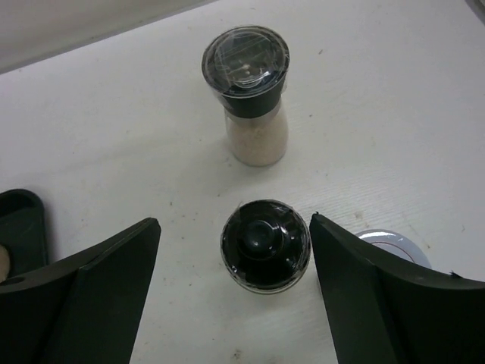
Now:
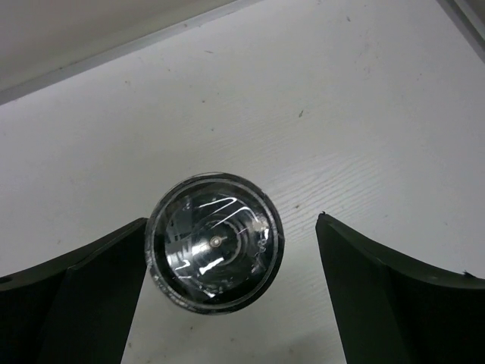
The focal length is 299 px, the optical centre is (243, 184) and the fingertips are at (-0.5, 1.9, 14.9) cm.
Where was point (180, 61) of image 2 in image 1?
[230, 14]
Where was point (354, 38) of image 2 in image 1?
out of view
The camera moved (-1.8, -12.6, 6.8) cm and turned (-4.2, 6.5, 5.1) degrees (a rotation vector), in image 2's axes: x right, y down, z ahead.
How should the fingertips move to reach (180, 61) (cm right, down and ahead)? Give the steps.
Match in image 1: (230, 14)
Lens distortion: small
Corrected for the turn = (230, 14) rotated by (4.2, -6.5, -5.1) degrees = (177, -16)
Parallax in y = -16 - 61 = -77 px
Pixels from centre = -16 - 184 = -200 px
Depth = (focal length × move down - pixels from centre × move ahead) / parallax = (299 × (-12.6) - (-200) × 6.8) / (-77) = (-3767.4 - (-1360)) / (-77) = -2407.4 / (-77) = 31.3 cm
Right of the camera ≈ -6.7 cm
Down from the camera ≈ -13.0 cm
From the fingertips = (right, down, depth) - fingertips = (-6.7, -13.0, 31.3) - (-0.5, 1.9, 14.9) = (-6.2, -14.9, 16.4) cm
Between the fingers? no
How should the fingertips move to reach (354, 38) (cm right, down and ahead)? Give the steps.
Match in image 1: out of view, so can't triangulate
Depth by eye ≈ 30.4 cm
Right of the camera ≈ 11.4 cm
Down from the camera ≈ -15.1 cm
From the fingertips = (right, down, depth) - fingertips = (11.4, -15.1, 30.4) - (-0.5, 1.9, 14.9) = (11.9, -17.0, 15.5) cm
Between the fingers? no
